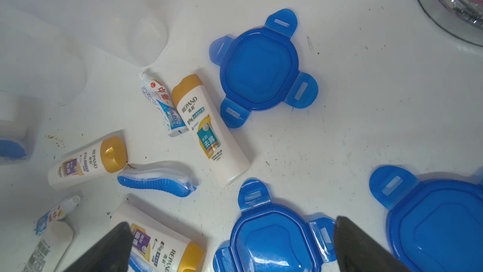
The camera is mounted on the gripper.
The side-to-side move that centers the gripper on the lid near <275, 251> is 5.0 centimeters right.
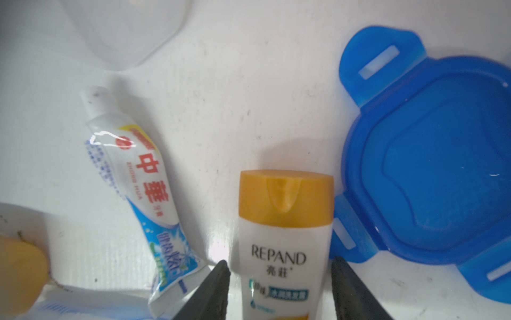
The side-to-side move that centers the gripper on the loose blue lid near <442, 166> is 7.5 centimeters right.
